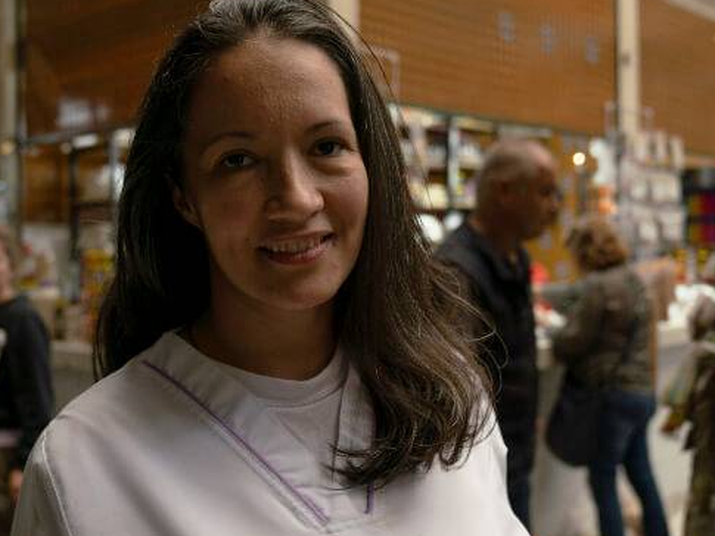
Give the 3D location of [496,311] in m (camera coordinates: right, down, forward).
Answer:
(0.42, 0.13, 2.84)

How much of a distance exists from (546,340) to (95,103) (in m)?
2.59

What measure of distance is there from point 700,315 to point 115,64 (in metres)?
3.14

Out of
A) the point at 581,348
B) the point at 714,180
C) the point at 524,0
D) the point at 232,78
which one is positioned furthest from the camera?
the point at 714,180

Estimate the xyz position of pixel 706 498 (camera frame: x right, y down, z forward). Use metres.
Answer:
(1.05, 0.69, 2.81)

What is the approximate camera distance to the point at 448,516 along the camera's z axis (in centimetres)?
111

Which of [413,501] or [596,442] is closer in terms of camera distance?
[413,501]

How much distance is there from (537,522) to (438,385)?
3.68 metres

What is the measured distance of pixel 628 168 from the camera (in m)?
6.17

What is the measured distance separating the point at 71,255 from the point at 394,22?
8.34ft

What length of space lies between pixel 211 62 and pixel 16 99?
4791 millimetres

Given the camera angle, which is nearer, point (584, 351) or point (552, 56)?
point (584, 351)

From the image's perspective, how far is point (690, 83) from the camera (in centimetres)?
721

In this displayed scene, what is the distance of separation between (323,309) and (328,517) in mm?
263

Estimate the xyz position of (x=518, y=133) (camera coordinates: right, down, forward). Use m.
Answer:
(0.93, -0.78, 5.52)

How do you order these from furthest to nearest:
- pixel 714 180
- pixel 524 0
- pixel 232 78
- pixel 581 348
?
pixel 714 180
pixel 524 0
pixel 581 348
pixel 232 78

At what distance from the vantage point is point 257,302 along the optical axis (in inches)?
42.3

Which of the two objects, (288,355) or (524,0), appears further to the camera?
(524,0)

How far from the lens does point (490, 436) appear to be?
1287 mm

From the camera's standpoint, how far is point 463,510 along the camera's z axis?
114 centimetres

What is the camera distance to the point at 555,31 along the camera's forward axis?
18.1ft

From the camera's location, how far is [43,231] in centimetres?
564

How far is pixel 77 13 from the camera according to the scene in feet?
16.5
